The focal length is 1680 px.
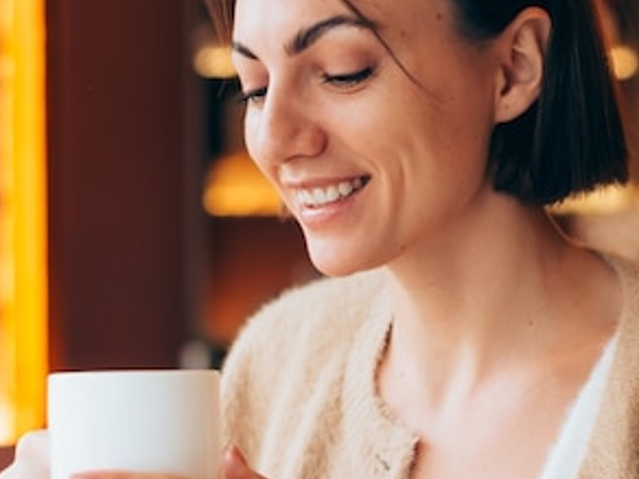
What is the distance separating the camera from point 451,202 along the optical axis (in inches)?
50.4

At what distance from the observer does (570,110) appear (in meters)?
1.35

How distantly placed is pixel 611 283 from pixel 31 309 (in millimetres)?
973

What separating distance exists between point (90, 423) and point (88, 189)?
340cm

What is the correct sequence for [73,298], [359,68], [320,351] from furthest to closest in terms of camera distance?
[73,298], [320,351], [359,68]

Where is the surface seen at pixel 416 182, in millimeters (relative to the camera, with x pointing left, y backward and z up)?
(-73, -1252, 42)

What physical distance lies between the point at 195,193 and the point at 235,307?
518 millimetres

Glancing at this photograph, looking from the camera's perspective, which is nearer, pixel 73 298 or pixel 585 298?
pixel 585 298

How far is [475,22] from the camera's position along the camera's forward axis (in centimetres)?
128

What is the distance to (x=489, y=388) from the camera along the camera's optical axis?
137 centimetres

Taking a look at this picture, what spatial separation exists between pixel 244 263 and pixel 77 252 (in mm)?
634

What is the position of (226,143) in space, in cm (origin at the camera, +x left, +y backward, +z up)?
(25, -452, 26)

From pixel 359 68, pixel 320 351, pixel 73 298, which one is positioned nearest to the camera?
pixel 359 68

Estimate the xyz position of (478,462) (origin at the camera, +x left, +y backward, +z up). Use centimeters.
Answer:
(-13, -133, -18)

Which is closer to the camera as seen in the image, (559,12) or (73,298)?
(559,12)

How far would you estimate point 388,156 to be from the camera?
4.06 ft

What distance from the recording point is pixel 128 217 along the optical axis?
437 centimetres

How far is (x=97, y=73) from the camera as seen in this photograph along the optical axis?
4372mm

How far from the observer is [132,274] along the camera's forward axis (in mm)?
4327

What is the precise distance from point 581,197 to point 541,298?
0.12m

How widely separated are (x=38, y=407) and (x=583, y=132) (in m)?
1.17

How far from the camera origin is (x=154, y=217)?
4.39 meters

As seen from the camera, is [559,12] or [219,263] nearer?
[559,12]
